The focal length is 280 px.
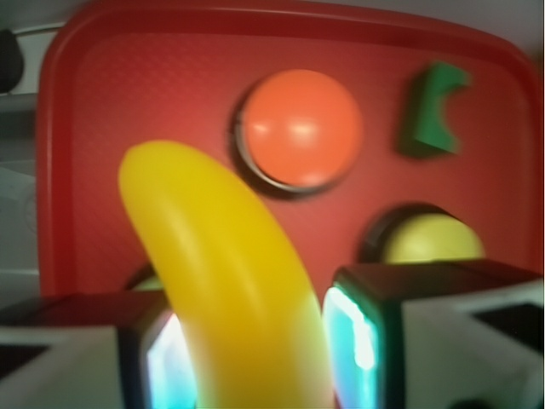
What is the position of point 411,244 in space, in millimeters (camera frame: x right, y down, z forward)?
(99, 23, 179)

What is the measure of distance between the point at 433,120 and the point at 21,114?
0.285 m

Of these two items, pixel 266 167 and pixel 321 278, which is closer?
pixel 266 167

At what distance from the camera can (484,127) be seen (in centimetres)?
21.9

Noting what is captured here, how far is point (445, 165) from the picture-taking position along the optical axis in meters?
0.215

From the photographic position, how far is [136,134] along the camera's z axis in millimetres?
187

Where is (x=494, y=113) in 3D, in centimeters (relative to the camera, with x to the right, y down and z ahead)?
(19.9, -8.0, 21.9)

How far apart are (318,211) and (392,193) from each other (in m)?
0.060

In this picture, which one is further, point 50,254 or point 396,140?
point 396,140

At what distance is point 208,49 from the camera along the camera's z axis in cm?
18.9

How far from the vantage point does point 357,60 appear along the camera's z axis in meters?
0.203

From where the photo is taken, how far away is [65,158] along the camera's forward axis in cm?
17.7

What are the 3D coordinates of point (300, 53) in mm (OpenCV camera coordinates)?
(30, -111, 197)

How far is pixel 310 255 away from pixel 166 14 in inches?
7.54

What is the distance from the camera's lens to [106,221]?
187 millimetres

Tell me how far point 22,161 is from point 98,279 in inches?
4.03

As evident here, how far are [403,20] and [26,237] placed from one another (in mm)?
323

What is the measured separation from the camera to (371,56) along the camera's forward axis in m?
0.204

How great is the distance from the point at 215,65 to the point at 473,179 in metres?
0.220

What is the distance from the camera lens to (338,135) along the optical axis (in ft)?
0.557
